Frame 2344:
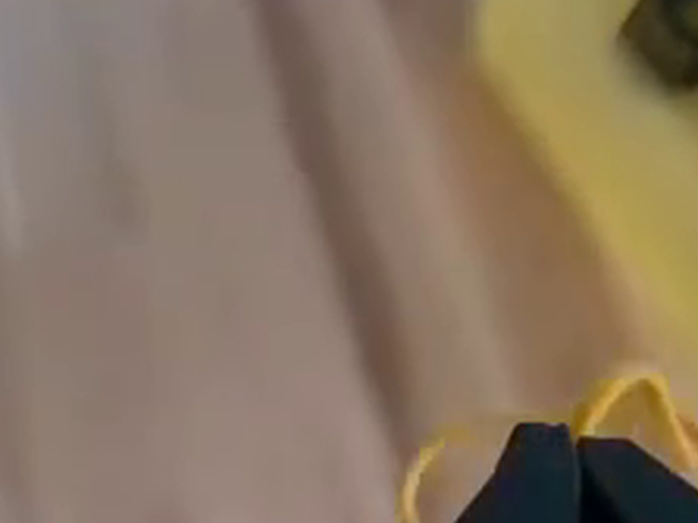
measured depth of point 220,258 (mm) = 303
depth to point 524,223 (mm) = 321
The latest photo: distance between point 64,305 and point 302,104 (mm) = 97
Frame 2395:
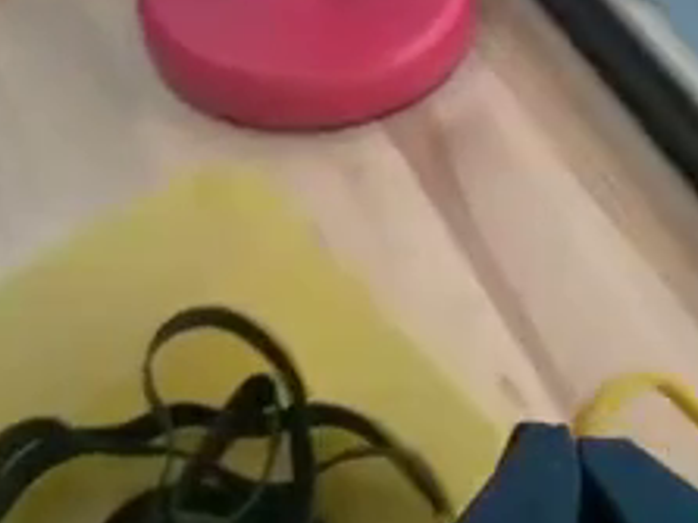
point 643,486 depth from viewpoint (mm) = 85
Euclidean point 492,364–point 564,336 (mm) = 29
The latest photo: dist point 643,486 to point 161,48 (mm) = 384
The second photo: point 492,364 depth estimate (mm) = 355
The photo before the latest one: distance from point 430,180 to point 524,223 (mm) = 33
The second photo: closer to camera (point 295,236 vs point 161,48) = point 295,236
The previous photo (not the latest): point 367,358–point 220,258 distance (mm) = 52
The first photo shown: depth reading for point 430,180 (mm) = 325
